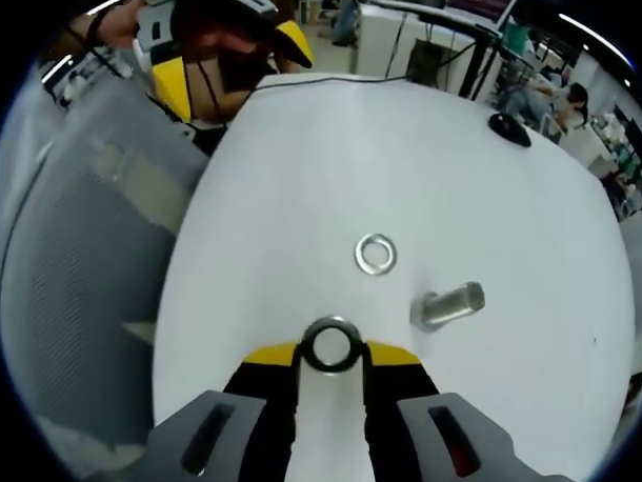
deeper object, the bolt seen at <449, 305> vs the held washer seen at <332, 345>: held washer
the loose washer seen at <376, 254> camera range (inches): 7
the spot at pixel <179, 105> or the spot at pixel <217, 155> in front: spot at pixel <179, 105>
